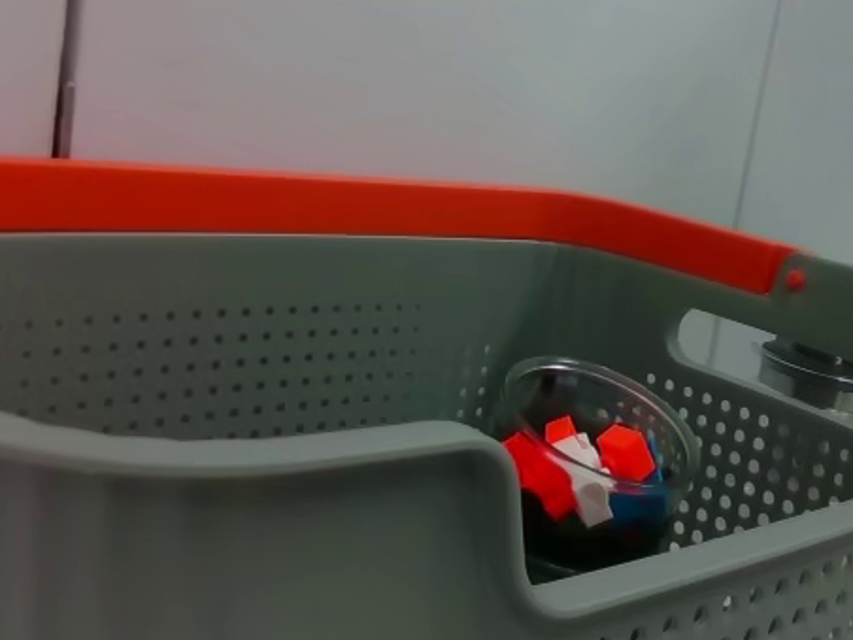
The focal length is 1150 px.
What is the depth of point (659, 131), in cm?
62.4
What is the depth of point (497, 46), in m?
0.52
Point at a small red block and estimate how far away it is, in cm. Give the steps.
Location: (627, 457)
Endpoints: (604, 431), (648, 475)
Apparent size = sqrt((648 - 604)**2 + (475 - 431)**2) = 62 px
Real size ~ 2.2 cm
Distance = focal length * real size / apparent size = 1150 * 2.2 / 62 = 40.8 cm
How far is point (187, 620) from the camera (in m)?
0.17
